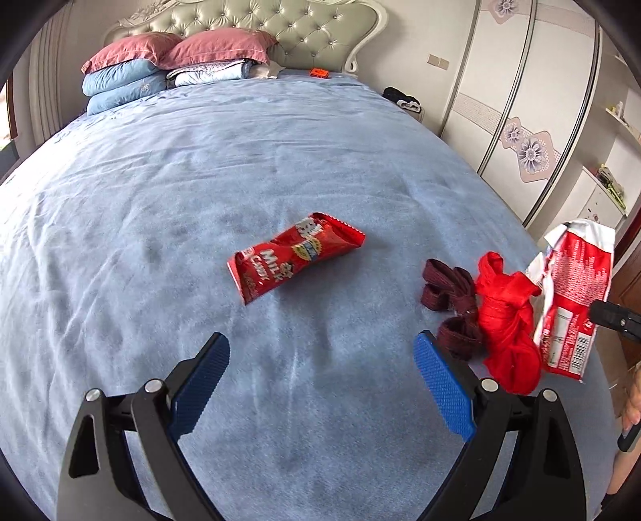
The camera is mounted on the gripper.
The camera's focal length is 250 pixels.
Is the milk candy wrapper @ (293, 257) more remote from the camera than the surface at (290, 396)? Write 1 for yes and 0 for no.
1
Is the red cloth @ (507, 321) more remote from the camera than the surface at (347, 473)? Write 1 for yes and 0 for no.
1
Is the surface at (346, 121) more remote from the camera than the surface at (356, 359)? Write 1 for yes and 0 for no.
1
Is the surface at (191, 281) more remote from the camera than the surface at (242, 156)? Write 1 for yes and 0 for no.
0
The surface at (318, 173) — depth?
29.5cm.
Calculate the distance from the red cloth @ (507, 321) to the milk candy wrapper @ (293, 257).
15.0cm.
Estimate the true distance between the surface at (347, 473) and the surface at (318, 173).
30.3cm.
